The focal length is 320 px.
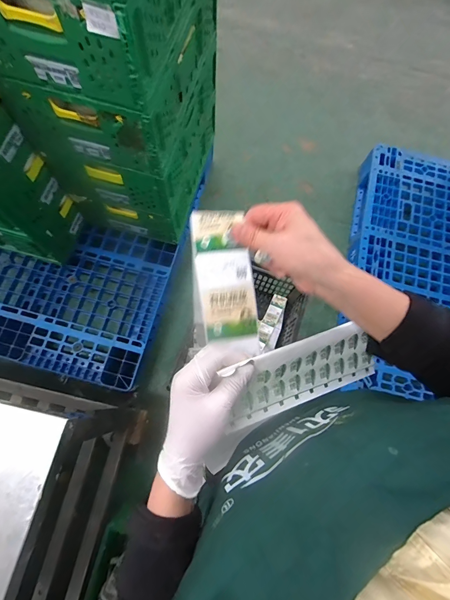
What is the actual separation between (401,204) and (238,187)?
0.759 metres

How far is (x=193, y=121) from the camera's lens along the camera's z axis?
1072 mm

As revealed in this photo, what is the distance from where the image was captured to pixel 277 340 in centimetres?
131.0

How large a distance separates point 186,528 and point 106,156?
0.903 metres

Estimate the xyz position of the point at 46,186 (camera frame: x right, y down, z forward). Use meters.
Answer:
(-0.592, -0.378, 1.052)

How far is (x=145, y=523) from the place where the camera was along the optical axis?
0.294m

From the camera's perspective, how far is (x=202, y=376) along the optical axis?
30.1 centimetres

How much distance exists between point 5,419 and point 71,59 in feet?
2.241

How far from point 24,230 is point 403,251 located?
1472mm

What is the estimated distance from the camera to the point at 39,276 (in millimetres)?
1292

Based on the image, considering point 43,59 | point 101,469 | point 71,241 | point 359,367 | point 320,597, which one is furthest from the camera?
point 71,241

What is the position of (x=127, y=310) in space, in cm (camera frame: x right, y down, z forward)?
(-39.0, 4.1, 127.4)

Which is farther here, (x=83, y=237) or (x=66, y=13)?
(x=83, y=237)

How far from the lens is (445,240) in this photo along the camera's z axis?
1.423 meters

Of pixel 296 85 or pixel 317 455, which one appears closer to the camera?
pixel 317 455

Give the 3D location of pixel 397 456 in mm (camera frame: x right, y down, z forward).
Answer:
(120, 109, 222)

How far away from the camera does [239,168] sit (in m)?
1.567

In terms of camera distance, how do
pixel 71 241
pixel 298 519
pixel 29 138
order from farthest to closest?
1. pixel 71 241
2. pixel 29 138
3. pixel 298 519

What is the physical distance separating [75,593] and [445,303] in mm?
1692

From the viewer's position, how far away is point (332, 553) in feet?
0.611

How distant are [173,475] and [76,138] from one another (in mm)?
896

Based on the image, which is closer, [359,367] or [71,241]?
[359,367]

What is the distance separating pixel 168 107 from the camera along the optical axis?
81.3 cm
